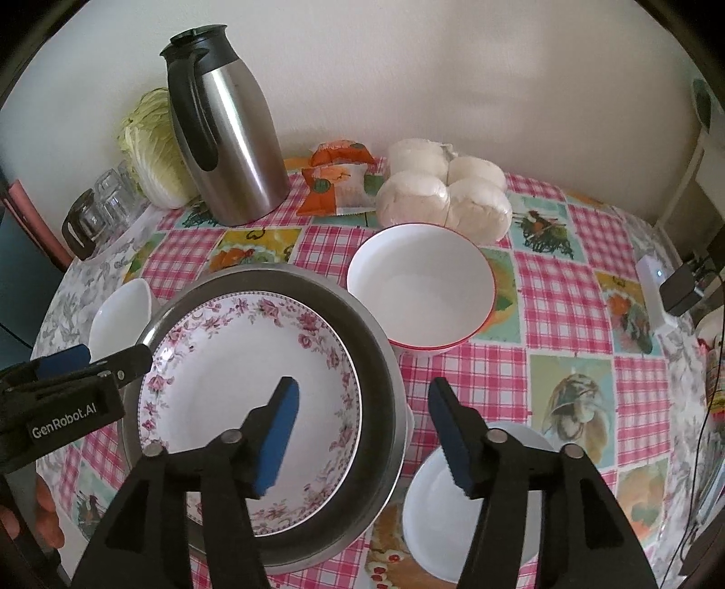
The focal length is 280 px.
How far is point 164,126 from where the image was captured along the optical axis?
0.240 meters

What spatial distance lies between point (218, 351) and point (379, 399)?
0.140 meters

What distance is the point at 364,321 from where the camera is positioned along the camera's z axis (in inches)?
7.34

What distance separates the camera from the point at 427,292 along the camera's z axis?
25.2 centimetres

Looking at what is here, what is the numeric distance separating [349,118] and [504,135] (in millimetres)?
251

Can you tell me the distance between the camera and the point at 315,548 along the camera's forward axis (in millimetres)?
118

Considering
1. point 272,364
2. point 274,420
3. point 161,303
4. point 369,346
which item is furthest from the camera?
point 161,303

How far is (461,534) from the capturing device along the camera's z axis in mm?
137

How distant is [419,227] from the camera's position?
22.6 cm

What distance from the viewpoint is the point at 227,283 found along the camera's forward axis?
21.4 cm

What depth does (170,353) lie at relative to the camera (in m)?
0.192

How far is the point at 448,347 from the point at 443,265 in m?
0.091

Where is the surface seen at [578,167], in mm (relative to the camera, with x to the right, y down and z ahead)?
(386, -256, 329)

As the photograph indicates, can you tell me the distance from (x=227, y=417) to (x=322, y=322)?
0.353 feet

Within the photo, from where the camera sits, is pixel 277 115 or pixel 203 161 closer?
pixel 203 161

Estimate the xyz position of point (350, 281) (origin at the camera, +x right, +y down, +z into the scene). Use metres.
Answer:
(-0.008, -0.023, 0.207)

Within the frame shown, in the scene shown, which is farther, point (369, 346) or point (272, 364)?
point (272, 364)
